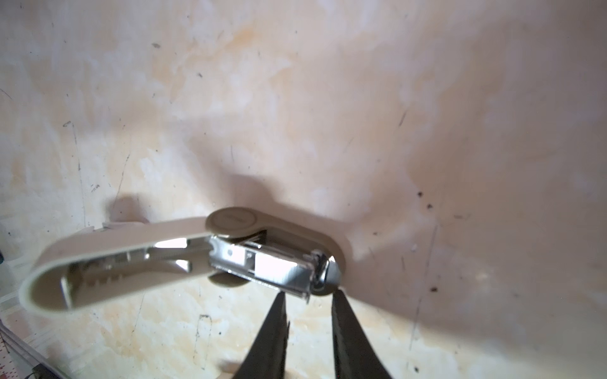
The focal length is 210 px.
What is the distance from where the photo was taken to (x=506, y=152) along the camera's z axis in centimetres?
6.8

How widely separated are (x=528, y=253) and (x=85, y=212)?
0.297 metres

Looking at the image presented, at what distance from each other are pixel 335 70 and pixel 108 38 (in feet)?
0.479

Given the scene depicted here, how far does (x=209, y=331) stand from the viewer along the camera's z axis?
15.4 cm

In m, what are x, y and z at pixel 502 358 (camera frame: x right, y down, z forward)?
(0.075, 0.063, 0.081)

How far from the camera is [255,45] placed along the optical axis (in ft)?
0.305

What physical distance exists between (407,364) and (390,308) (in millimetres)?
28

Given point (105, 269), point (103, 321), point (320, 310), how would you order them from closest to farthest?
point (105, 269) < point (320, 310) < point (103, 321)

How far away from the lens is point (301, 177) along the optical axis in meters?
0.098

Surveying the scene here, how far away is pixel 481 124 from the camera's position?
69mm

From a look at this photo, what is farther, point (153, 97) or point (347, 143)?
point (153, 97)

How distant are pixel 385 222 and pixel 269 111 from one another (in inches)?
2.68

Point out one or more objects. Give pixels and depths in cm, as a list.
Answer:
- stapler (256, 262): 9.1 cm

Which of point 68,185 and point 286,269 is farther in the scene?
point 68,185

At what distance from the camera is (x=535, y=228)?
0.226 ft

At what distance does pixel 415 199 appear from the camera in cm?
8.1

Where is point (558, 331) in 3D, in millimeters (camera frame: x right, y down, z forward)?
(86, 47, 73)

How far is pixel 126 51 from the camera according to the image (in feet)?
0.410
